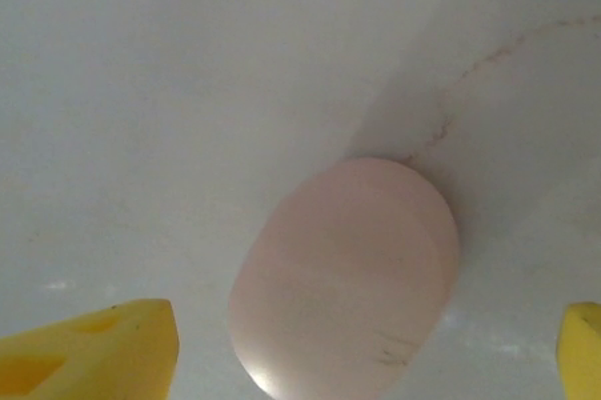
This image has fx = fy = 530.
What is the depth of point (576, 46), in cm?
10.2
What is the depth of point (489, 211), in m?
0.116
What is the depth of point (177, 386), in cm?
16.4
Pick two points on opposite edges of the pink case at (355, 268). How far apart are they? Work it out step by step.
Actual size ≈ 5.8 cm
Edges: (268, 393), (420, 176)
Size in pixels = √((420 − 268)² + (393 − 176)²) = 265 px
